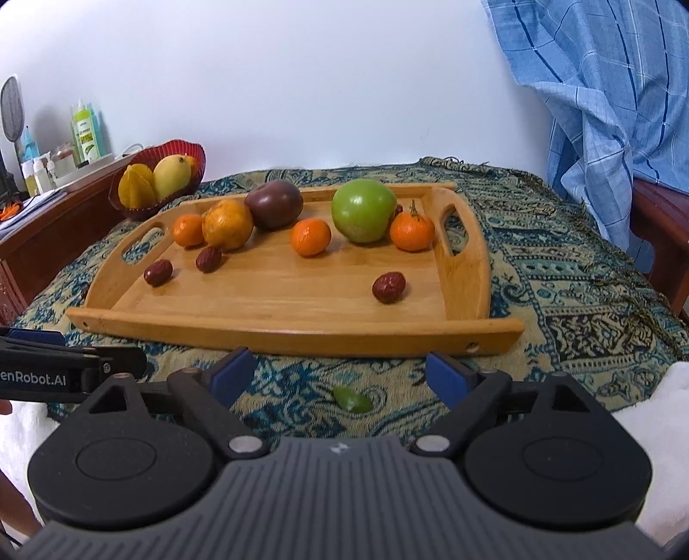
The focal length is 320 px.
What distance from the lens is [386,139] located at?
0.66 meters

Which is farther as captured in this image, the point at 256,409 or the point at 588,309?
the point at 588,309

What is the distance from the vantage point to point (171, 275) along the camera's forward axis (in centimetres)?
28.8

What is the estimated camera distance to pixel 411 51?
0.55 meters

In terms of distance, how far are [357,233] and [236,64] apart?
2.007 feet

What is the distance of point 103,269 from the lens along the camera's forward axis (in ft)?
0.86

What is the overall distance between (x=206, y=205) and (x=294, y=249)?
0.708ft

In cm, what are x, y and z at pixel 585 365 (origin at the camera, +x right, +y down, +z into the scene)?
(16.1, 5.9, 16.1)

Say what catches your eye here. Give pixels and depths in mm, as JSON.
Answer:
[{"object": "dark plum", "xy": [274, 203], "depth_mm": 322}, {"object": "green apple", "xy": [364, 210], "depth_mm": 265}]

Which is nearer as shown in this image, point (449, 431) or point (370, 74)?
point (449, 431)

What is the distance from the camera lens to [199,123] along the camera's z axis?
2.232ft

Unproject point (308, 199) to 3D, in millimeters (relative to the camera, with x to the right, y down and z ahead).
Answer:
(-42, -97, 396)

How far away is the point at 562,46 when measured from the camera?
15.76 inches

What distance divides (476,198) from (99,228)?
699 millimetres

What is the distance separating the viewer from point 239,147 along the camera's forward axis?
0.71 meters

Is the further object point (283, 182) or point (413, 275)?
point (283, 182)

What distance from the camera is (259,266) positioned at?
283 mm

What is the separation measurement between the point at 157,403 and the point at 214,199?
39.0cm
